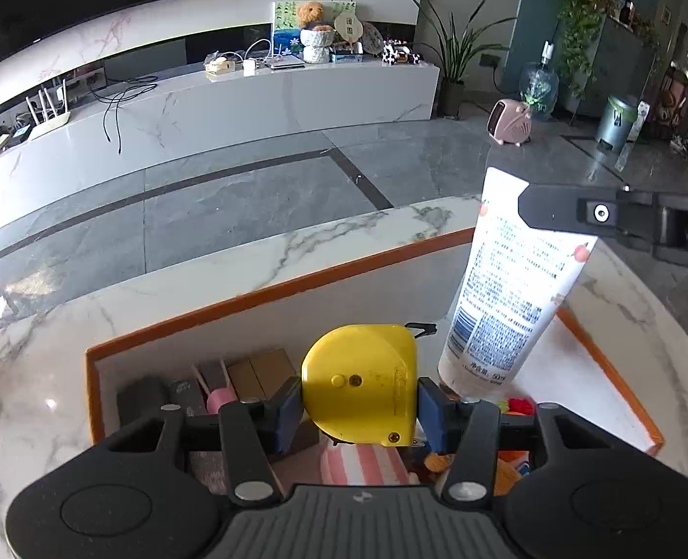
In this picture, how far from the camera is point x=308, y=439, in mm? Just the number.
240
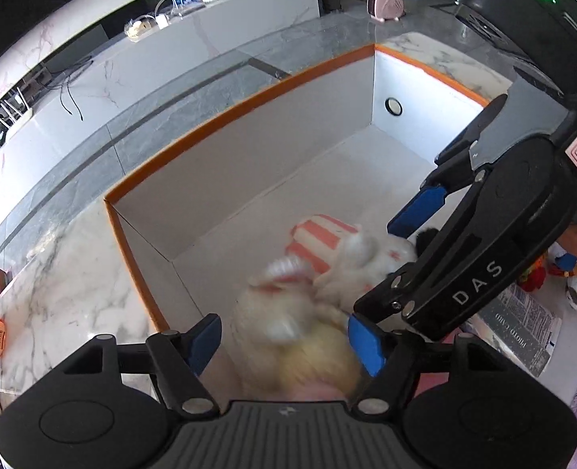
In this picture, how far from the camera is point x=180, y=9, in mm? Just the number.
1173
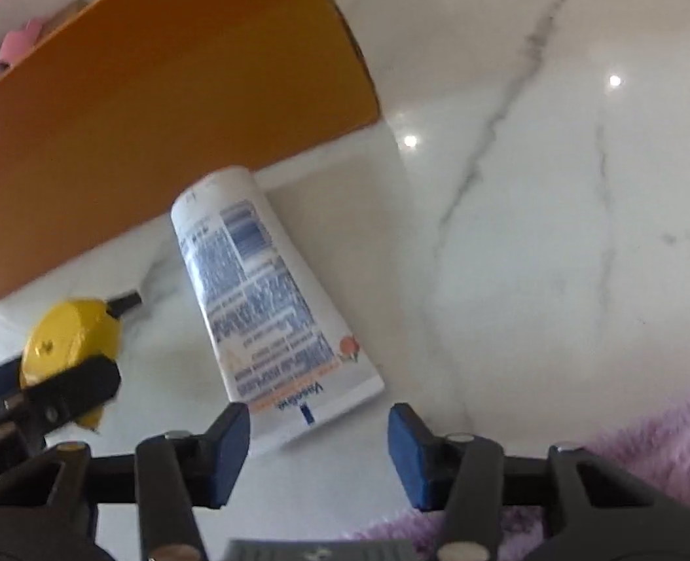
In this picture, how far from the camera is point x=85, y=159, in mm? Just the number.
198
